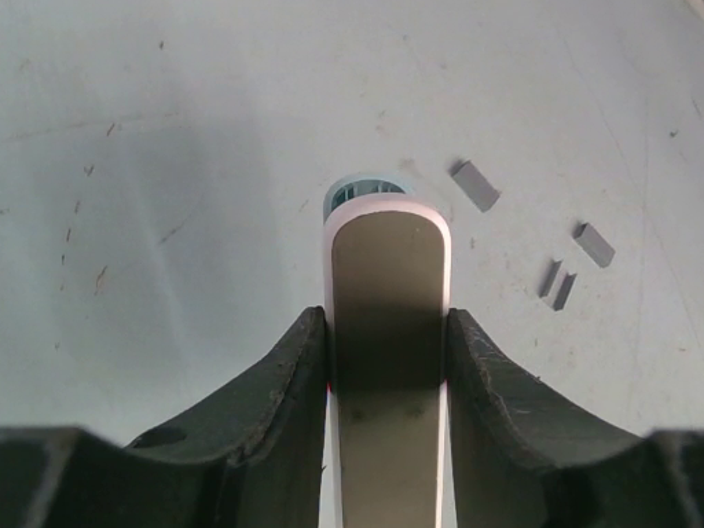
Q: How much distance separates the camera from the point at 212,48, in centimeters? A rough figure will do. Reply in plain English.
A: Looking through the camera, the point at 212,48 is about 27 cm away.
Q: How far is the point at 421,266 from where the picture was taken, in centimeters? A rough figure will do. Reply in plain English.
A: The point at 421,266 is at a depth of 13 cm.
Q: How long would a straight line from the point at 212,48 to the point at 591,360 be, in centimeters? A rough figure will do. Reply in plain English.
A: The straight-line distance between the point at 212,48 and the point at 591,360 is 25 cm.
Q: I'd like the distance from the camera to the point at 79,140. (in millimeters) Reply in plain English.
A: The distance from the camera to the point at 79,140 is 233 mm.
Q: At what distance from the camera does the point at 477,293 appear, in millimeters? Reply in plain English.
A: From the lens, the point at 477,293 is about 299 mm away.
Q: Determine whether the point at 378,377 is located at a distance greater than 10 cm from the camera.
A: yes
